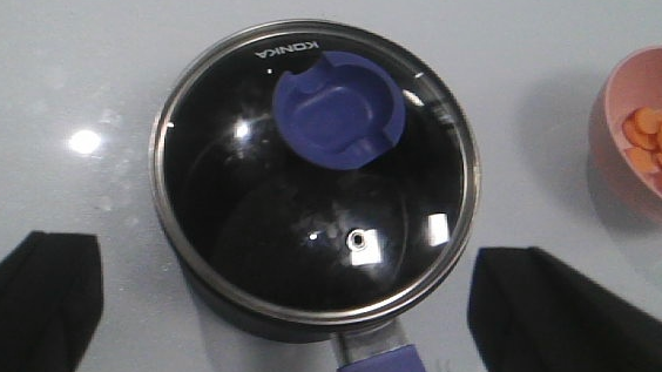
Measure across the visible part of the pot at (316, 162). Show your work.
Physical size ≈ 15.2 cm
Edge pixels: (159, 218), (464, 246)
Apparent size = √((464 - 159)² + (246 - 218)²) = 306 px
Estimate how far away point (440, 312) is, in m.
0.363
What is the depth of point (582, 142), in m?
0.435
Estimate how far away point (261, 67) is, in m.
0.324
